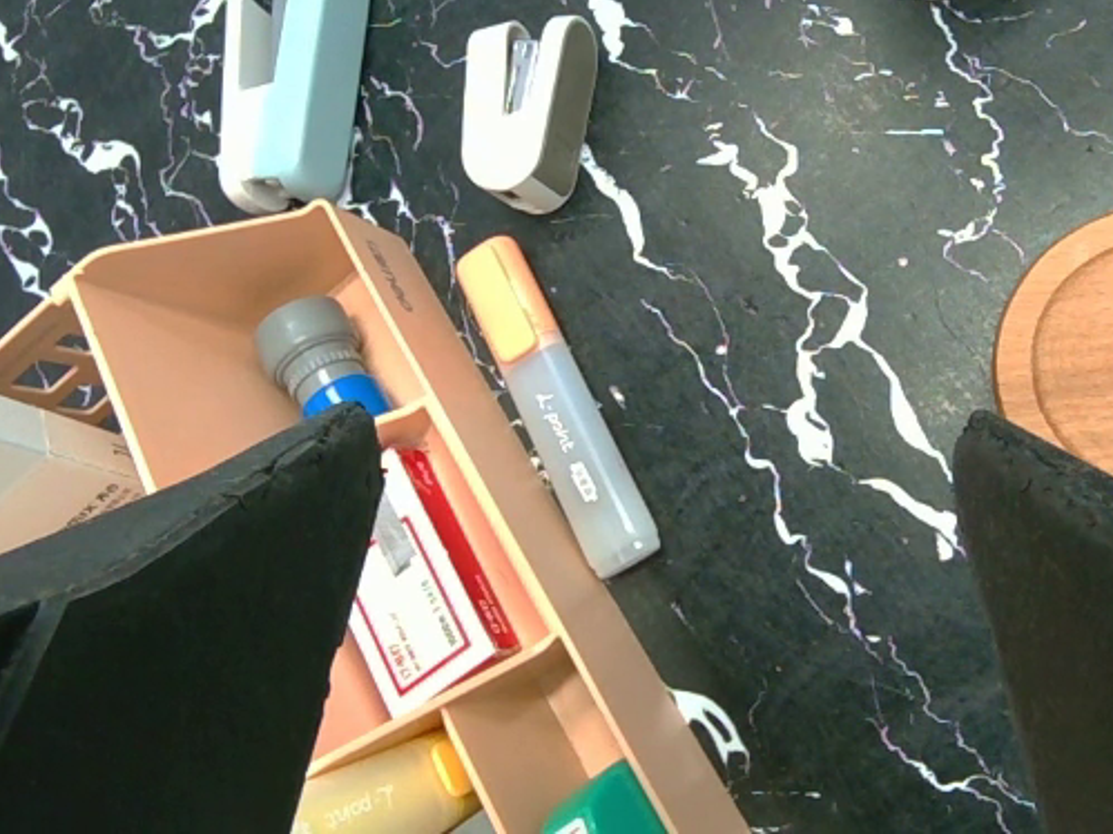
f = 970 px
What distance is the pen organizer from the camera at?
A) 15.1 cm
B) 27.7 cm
B) 27.7 cm
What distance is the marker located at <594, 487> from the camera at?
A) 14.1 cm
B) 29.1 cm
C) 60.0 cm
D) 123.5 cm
B) 29.1 cm
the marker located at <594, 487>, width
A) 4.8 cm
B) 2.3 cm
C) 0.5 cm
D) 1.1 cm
B) 2.3 cm
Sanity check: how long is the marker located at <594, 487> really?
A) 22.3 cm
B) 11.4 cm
B) 11.4 cm
